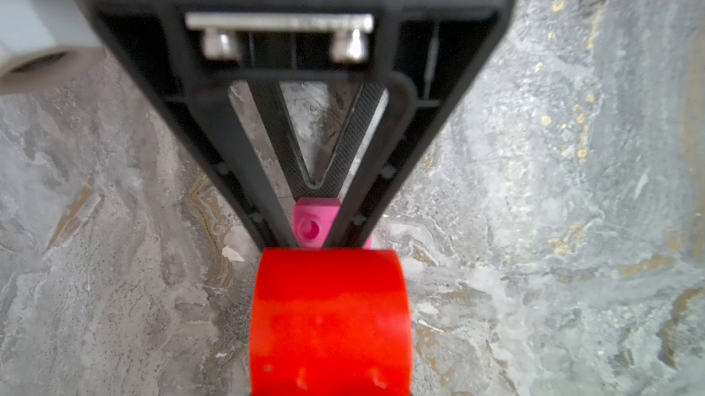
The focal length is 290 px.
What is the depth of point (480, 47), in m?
0.048
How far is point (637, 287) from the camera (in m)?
0.145
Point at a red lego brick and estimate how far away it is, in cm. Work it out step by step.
Location: (331, 330)
Opposite edges: (250, 355), (411, 355)
Apparent size = 411 - 250 = 161 px
Actual size ≈ 3.4 cm
Depth = focal length · actual size / apparent size = 290 · 3.4 / 161 = 6.1 cm
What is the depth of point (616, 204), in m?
0.139
